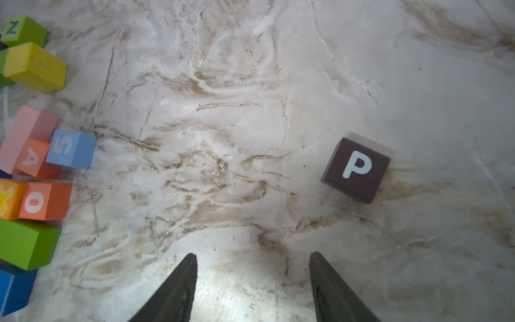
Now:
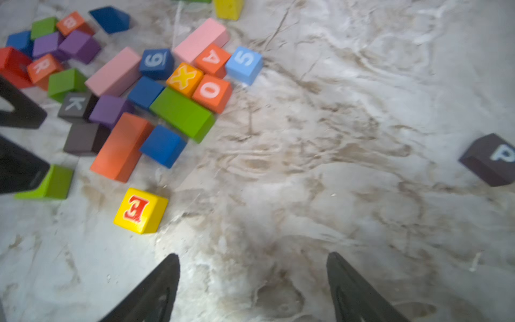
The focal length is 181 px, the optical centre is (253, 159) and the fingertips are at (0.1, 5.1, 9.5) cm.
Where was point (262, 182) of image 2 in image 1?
[117, 288]
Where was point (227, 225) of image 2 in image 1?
out of view
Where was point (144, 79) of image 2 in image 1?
out of view
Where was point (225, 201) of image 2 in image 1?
out of view
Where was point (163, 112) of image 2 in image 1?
out of view
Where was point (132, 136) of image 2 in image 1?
out of view
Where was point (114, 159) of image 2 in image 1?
out of view
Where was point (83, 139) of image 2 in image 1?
out of view
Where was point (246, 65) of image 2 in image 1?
[65, 154]
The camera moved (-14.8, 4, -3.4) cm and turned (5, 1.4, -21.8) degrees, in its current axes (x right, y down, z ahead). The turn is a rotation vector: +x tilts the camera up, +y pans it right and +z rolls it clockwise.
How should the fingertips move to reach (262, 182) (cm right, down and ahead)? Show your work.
In image 1: (117, 288)
Lens distortion: small
Without the rotation = (117, 288) rotated by (-5, -1.4, 21.8) degrees = (57, 249)
Disparity in x = 57 - 262 = -205 px
Pixels from centre = 57 - 253 = -196 px
Depth = (focal length * move right - pixels from centre * move ahead) / disparity = (181 * (-14.8) - (-196) * (-3.4)) / (-205) = (-2678.8 - 666.4) / (-205) = -3345.2 / (-205) = 16.3 cm
Right of the camera ≈ 0.8 cm
Down from the camera ≈ 1.9 cm
From the fingertips = (right, down, depth) - fingertips = (0.8, 1.9, 16.3) - (0.1, 5.1, 9.5) = (0.7, -3.2, 6.8) cm
If I closed now, would that point be between the fingertips? no
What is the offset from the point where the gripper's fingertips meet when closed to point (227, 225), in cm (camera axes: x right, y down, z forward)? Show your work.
In image 1: out of view, so can't triangulate
Depth by eye ≈ 15.7 cm
Right of the camera ≈ -2.2 cm
Down from the camera ≈ 5.3 cm
From the fingertips = (right, down, depth) - fingertips = (-2.2, 5.3, 15.7) - (0.1, 5.1, 9.5) = (-2.3, 0.2, 6.2) cm
If I closed now, would that point be between the fingertips? no
